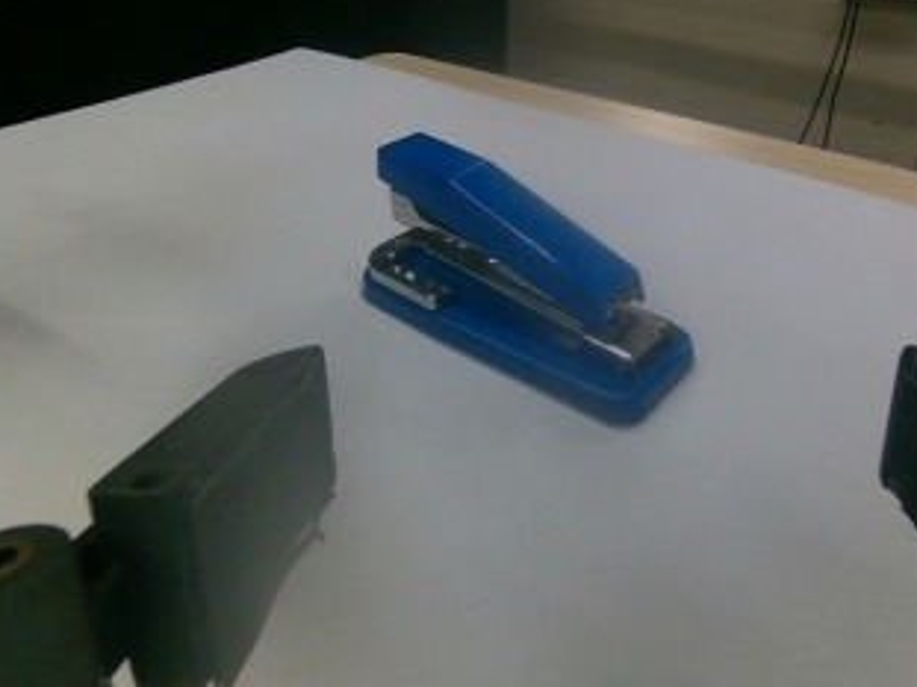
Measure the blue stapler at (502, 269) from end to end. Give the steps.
Physical size ~ 13.2 cm
Edges: (393, 215), (691, 364)
Size in the image = sqrt((691 - 393)**2 + (364 - 215)**2) = 333 px
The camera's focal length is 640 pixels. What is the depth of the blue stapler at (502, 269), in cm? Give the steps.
Depth = focal length * physical size / size in the image = 640 * 13.2 / 333 = 25.4 cm
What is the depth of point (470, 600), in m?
0.16
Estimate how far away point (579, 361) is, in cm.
21.6
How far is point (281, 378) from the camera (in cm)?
8.2
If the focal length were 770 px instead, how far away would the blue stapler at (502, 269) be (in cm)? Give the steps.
Depth = focal length * physical size / size in the image = 770 * 13.2 / 333 = 30.5 cm
